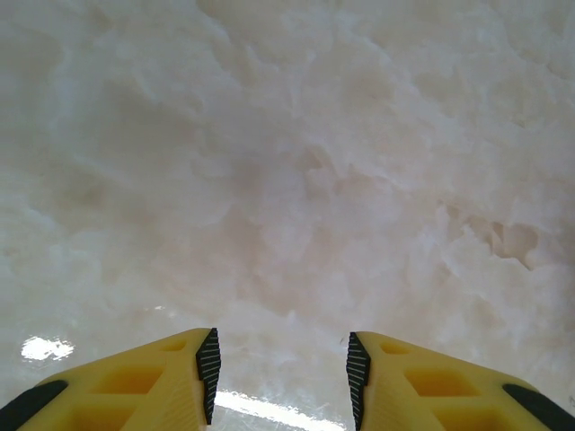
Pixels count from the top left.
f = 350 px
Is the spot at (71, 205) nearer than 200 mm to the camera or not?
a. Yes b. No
a. Yes
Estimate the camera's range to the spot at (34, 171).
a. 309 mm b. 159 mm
b. 159 mm
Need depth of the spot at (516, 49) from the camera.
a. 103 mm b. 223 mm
b. 223 mm
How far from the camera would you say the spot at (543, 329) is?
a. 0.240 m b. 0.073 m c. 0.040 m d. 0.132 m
a. 0.240 m
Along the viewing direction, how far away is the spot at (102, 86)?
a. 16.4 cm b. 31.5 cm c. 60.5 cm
a. 16.4 cm
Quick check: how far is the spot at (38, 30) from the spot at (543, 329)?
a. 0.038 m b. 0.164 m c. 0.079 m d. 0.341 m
d. 0.341 m
